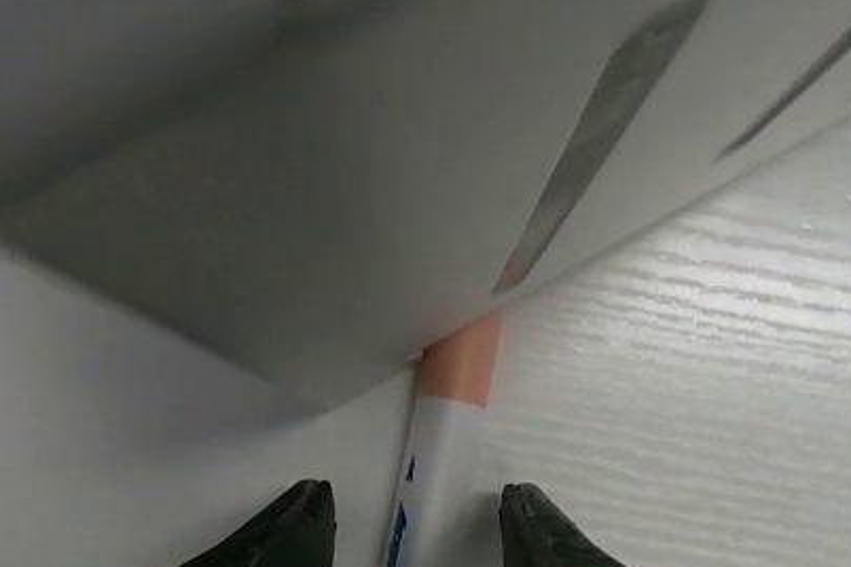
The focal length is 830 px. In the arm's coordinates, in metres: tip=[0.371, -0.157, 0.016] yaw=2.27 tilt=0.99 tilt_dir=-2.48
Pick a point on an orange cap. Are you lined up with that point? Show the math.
Orange cap: at (460, 362)
Going straight down, the gripper lands at: (411, 497)
Offset right in the image ≈ 0.009 m
Offset up in the image ≈ 0.024 m
Image right, in the arm's axes = (cos(yaw), sin(yaw)) = (cos(2.27), sin(2.27)) = (-0.644, 0.765)
Image up, in the arm's axes = (-sin(yaw), cos(yaw)) = (-0.765, -0.644)
Move = offset right × image right + offset up × image up = 0.009 × (-0.644, 0.765) + 0.024 × (-0.765, -0.644) = (-0.024, -0.009) m
Target = tip + move = (0.371, -0.157) + (-0.024, -0.009) = (0.347, -0.166) m
Distance to move = √((-0.024)² + (-0.009)²) = 0.026 m
Lined up (within 0.02 m)? 0.026 ≥ 0.02, so no
